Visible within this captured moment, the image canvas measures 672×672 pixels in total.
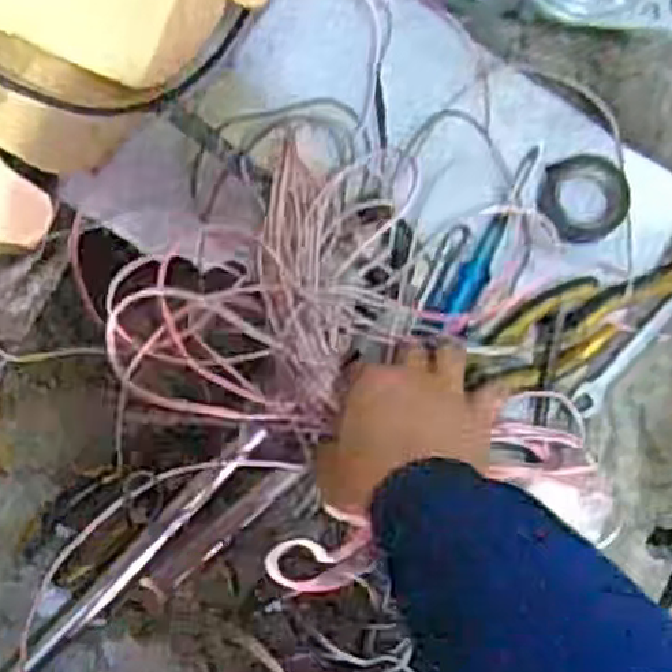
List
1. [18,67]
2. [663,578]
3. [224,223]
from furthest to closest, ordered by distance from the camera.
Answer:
1. [663,578]
2. [224,223]
3. [18,67]

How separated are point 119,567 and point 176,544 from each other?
4.1 cm

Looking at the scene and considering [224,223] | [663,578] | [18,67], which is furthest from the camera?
[663,578]

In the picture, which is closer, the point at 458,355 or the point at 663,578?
the point at 458,355

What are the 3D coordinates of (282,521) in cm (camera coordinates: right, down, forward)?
(-3.6, 12.6, 72.1)

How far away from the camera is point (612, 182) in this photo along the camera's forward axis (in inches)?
30.02

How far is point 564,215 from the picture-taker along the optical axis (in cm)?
75.6

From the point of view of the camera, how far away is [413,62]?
754 millimetres

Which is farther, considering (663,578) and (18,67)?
(663,578)

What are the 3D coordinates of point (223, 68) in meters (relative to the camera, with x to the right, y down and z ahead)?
(-0.073, -0.167, 0.695)

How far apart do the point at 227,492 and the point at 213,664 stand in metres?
0.119

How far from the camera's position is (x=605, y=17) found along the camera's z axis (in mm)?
735

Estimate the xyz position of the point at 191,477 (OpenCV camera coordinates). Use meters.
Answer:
(-0.094, 0.093, 0.688)

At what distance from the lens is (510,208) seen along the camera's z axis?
0.755 metres

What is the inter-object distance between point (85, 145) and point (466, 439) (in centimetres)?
28.6

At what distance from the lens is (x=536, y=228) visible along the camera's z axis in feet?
2.476

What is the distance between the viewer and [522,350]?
0.730 m

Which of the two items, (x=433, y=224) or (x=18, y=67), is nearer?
(x=18, y=67)

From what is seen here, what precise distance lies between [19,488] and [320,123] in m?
0.316

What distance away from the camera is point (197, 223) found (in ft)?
2.219

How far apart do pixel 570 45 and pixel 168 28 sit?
356 mm

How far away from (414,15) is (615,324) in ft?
0.804

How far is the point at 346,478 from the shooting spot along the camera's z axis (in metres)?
0.588
